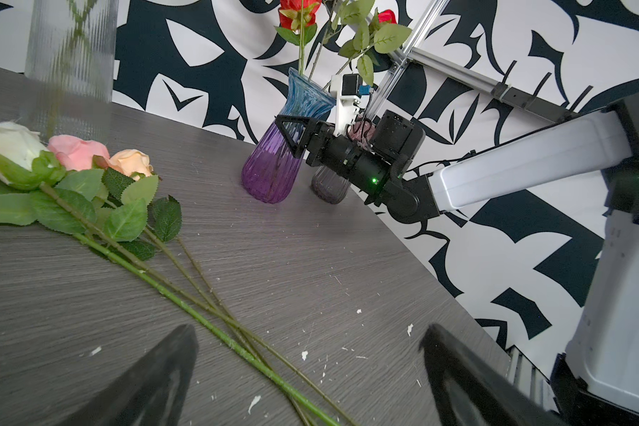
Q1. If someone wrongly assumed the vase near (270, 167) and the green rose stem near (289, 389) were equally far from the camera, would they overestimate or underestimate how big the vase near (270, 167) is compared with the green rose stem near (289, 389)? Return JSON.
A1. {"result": "underestimate"}

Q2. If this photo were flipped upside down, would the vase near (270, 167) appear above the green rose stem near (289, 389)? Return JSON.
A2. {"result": "no"}

